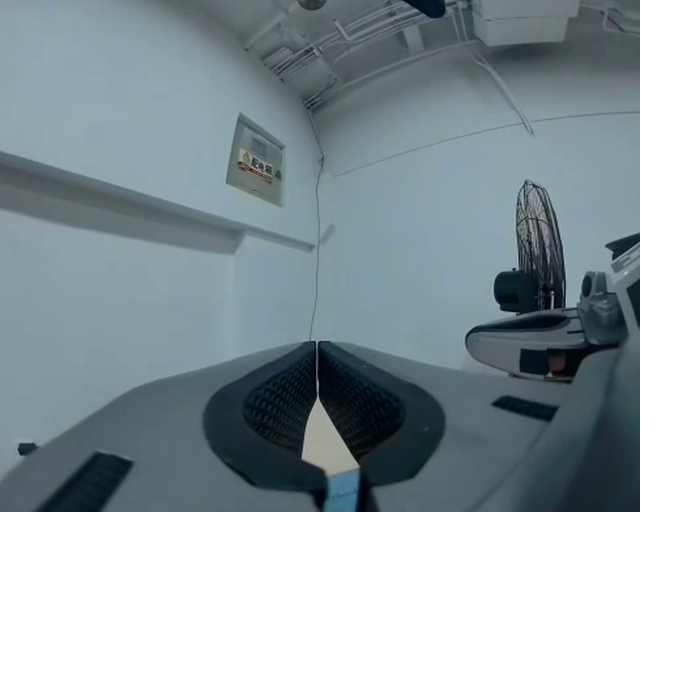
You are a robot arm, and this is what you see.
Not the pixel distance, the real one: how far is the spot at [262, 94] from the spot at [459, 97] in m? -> 1.68 m
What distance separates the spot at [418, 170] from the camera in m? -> 1.37 m
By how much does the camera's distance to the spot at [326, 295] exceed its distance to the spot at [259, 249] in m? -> 0.46 m
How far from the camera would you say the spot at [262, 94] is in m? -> 1.27 m
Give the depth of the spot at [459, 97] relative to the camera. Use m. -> 1.19 m
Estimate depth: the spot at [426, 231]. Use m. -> 1.31 m
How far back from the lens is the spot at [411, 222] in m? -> 1.38 m
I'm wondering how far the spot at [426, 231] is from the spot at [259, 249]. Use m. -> 1.16 m
